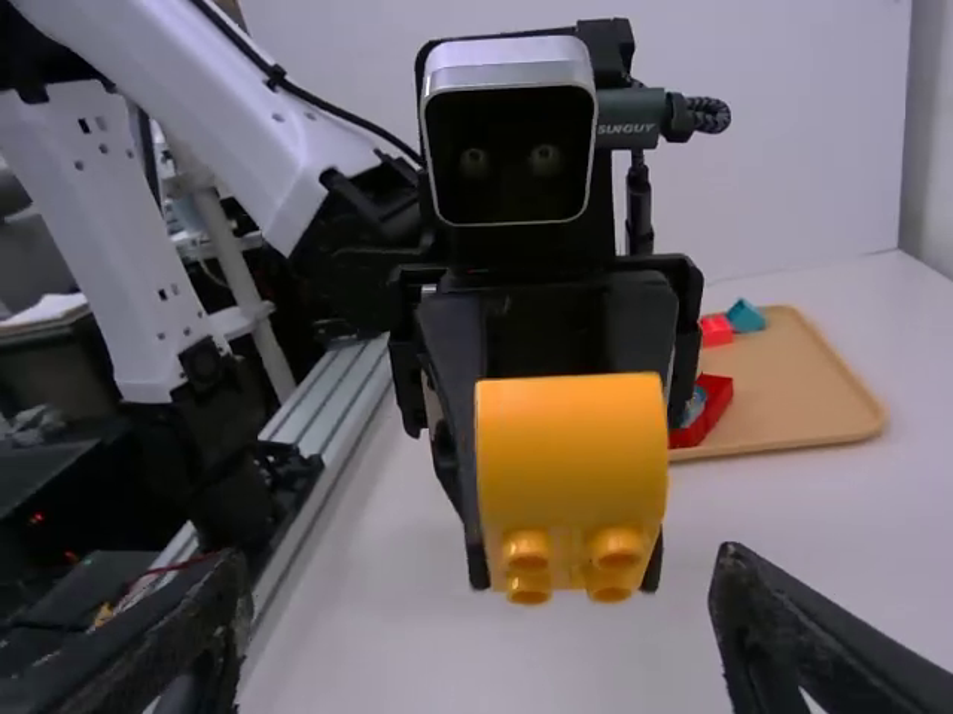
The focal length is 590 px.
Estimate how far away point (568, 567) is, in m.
0.11
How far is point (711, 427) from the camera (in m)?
0.52
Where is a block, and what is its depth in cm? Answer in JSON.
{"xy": [574, 469], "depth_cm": 9.5}
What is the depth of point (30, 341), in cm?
124.6
